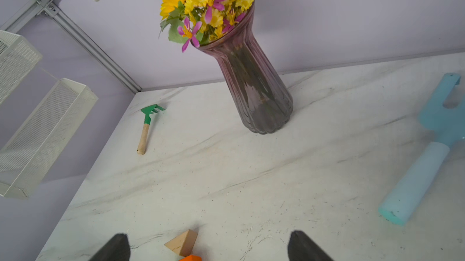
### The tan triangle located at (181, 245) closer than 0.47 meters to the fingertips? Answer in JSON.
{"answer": true}

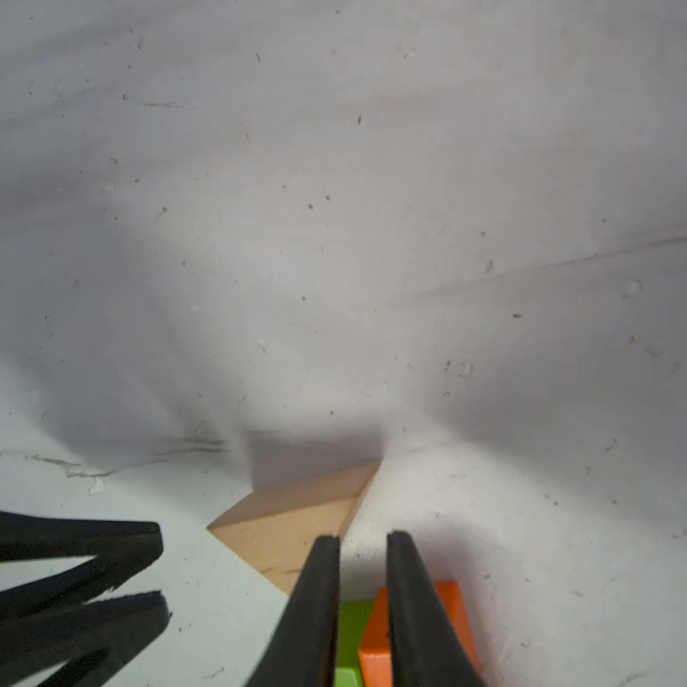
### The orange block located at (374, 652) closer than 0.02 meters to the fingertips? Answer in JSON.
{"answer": false}

